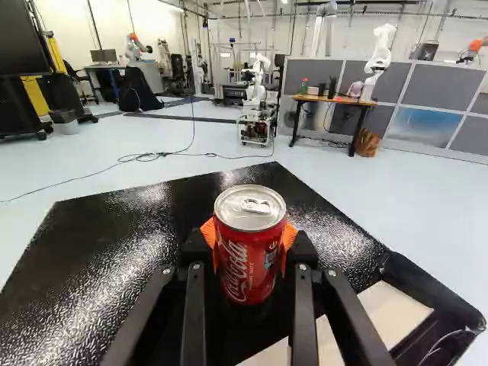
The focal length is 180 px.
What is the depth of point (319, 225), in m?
0.298
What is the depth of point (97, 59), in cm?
499.0
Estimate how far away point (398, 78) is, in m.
2.459
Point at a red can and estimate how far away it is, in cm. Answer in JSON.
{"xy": [248, 258], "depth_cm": 14.2}
